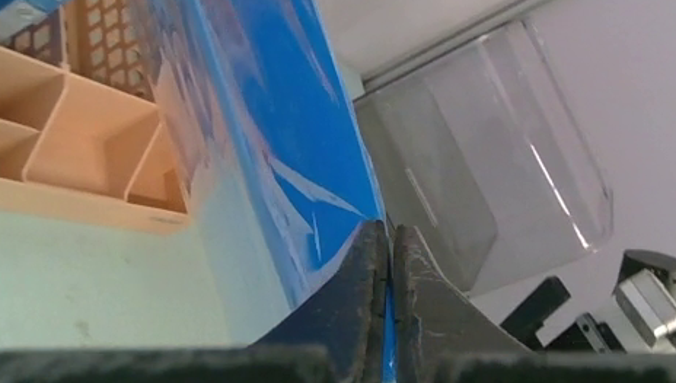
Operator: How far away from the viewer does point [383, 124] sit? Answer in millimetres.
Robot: around 672 mm
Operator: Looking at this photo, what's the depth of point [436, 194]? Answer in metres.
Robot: around 0.692 m
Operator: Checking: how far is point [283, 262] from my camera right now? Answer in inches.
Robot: around 6.4 in
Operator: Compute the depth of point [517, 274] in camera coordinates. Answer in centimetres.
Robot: around 71.7 cm
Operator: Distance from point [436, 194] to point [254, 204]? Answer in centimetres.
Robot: around 53.9 cm
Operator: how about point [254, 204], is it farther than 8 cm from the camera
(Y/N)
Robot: Y
